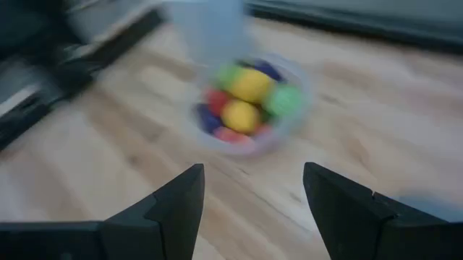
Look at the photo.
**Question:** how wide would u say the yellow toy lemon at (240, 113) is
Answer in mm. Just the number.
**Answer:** 52

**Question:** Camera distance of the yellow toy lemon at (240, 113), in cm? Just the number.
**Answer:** 31.1

